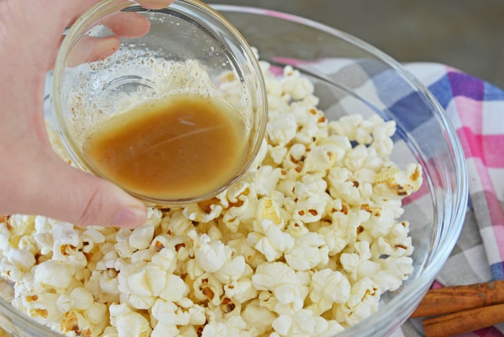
<question>How long is the amber liquid in actual size? (in mm)</question>
<answer>approximately 67 mm</answer>
<question>Report the depth value at the amber liquid. (in mm)</question>
<answer>approximately 363 mm</answer>
